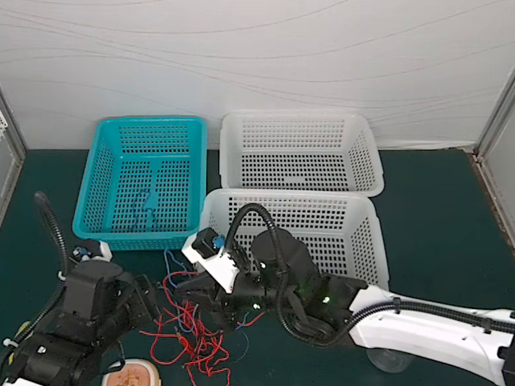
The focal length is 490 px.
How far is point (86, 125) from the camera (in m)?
1.189
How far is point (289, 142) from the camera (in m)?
1.232
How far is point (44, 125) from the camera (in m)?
1.198
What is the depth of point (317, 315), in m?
0.610
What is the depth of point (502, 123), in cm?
118.2
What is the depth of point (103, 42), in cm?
105.7
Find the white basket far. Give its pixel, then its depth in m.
(329, 152), 1.233 m
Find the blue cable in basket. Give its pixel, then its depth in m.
(160, 202), 1.134 m
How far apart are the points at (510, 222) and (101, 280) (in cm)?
101.1
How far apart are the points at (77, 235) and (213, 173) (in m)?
0.313
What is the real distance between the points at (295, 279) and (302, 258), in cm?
2.7
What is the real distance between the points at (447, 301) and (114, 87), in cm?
87.5
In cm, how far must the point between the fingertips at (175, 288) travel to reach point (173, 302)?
8.0
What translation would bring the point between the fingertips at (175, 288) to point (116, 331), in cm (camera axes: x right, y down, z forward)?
-6.5, 3.8, -10.3
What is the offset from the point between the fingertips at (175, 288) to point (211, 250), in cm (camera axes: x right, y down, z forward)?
6.0, -7.1, -9.8
